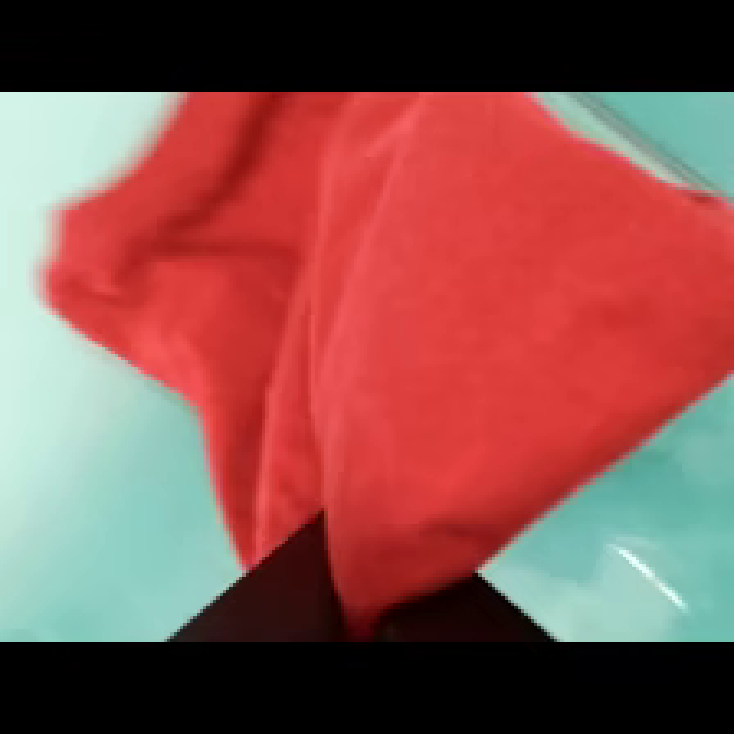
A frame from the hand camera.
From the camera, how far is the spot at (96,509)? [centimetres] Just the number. 41.1
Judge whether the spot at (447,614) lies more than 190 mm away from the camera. nope
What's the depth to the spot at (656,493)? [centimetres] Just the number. 30.6
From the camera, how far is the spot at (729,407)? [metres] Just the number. 0.298
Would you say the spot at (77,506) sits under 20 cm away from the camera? nope
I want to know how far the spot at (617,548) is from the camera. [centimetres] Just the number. 31.1
